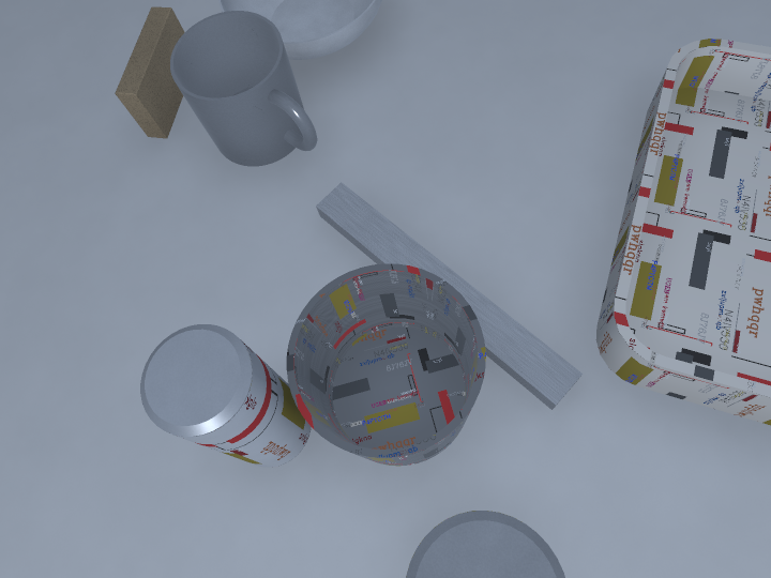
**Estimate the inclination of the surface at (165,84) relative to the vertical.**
0°

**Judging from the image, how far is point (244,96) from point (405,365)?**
8 inches

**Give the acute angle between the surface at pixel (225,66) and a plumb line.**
1°

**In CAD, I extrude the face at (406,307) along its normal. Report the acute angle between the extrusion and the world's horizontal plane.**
4°

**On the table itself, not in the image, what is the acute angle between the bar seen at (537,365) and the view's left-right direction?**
44°

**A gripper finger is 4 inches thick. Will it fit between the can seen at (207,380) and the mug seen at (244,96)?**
Yes

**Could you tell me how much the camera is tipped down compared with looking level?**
67°

